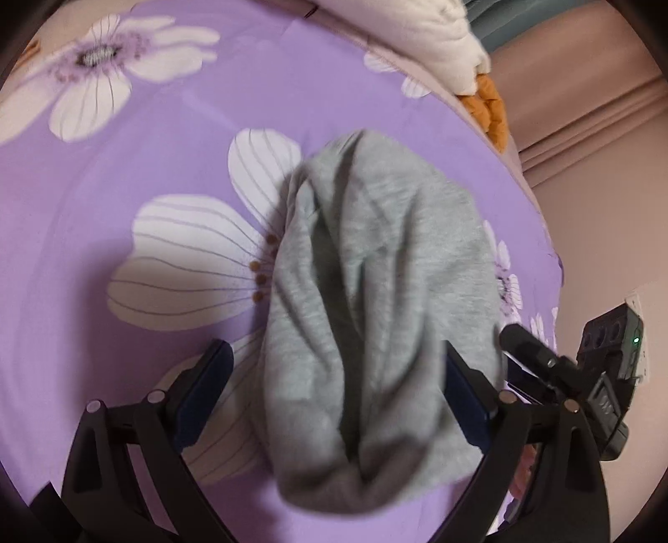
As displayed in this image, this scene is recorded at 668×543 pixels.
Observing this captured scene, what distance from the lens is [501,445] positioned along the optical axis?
46mm

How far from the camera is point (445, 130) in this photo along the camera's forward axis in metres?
0.362

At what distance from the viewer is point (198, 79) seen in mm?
138

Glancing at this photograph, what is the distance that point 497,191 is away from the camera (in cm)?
42.9

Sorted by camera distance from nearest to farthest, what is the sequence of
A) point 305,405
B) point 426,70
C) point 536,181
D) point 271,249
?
point 305,405 < point 271,249 < point 426,70 < point 536,181

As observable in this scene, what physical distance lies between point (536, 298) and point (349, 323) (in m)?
0.653

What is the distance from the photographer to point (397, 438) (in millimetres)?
82

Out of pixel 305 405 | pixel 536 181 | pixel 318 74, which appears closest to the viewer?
pixel 305 405

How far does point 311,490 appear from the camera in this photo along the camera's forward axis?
7.1 cm

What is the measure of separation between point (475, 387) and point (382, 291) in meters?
0.054

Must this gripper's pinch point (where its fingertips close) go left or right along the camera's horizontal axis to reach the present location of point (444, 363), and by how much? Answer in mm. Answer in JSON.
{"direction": "right", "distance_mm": 47}

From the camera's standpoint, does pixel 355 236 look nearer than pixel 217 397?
No

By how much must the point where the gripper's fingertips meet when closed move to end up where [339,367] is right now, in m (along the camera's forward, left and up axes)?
(-0.033, -0.002, -0.003)

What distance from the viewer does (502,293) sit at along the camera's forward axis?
34.7cm

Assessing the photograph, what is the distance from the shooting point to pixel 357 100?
0.261 m

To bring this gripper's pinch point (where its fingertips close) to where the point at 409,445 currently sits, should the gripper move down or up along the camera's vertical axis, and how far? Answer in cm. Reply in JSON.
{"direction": "down", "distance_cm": 3.2}

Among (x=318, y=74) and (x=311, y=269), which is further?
(x=318, y=74)

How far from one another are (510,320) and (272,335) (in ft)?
1.289

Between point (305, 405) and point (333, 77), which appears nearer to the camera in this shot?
point (305, 405)

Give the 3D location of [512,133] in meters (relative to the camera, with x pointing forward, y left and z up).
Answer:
(0.974, -0.948, 0.745)

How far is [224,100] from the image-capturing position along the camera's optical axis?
149mm

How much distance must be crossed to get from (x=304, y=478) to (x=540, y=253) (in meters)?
0.747

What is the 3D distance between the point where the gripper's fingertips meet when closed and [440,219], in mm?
87

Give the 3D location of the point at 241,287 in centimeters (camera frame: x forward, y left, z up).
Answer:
(12.2, 4.7, -0.7)

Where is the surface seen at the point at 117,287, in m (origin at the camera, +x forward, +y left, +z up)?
(0.084, 0.098, -0.006)

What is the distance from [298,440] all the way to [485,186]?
0.506m

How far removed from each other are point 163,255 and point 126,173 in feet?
0.180
